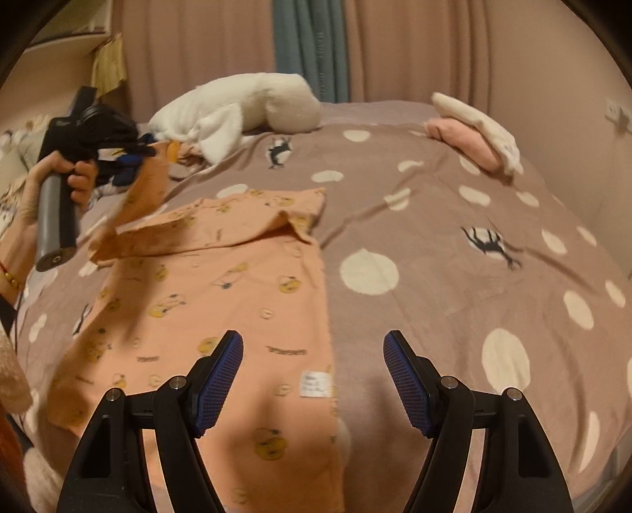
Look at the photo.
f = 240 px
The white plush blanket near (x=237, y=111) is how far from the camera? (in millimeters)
492

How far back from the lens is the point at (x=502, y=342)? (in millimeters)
174

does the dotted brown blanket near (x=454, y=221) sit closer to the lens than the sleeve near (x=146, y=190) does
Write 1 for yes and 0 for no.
0

